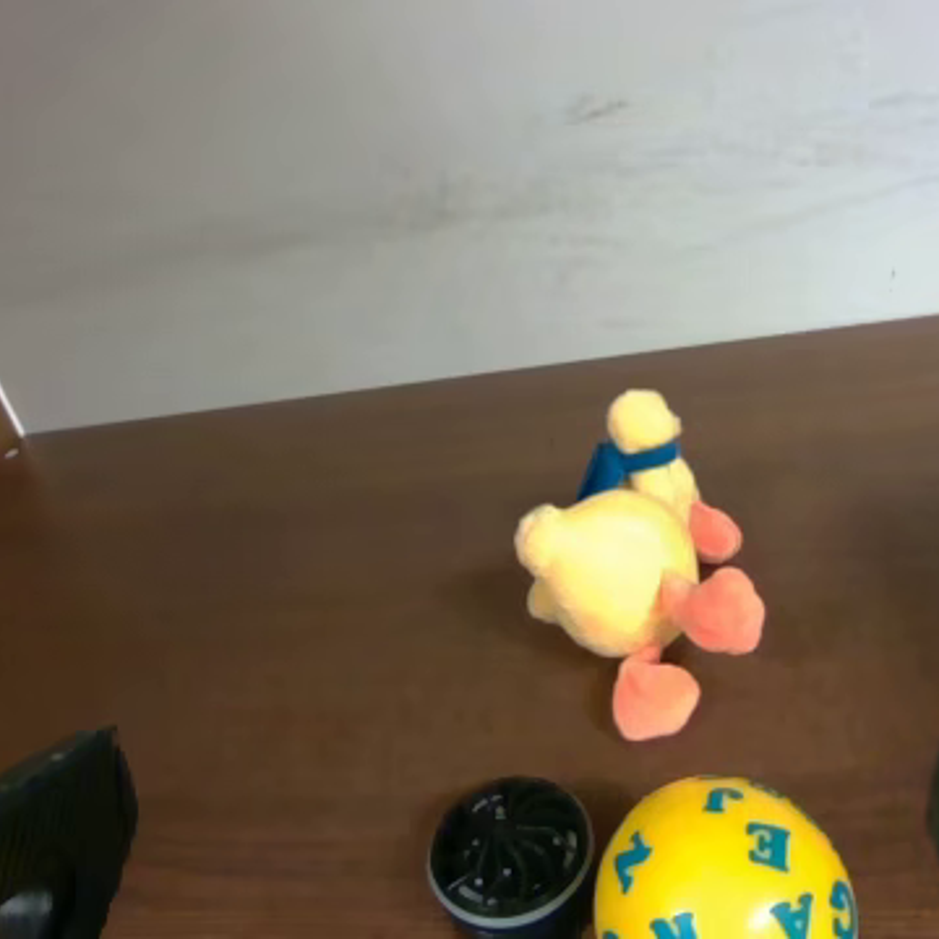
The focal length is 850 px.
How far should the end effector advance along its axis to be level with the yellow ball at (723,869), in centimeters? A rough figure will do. That'd be 7 cm.
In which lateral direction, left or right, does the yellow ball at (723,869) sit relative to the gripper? That's right.
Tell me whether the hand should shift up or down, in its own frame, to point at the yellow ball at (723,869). Move down.
